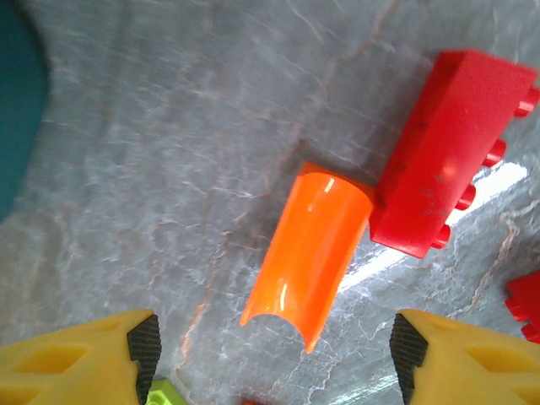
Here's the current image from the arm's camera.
To carry the red lego at (475, 90) over to the orange curved lego at (329, 207), should the arm head toward the right side of the frame?
No.
Turn the photo upside down with a half-turn. Is the red lego at (475, 90) then to the right or left of the orange curved lego at (329, 207)?
Left.
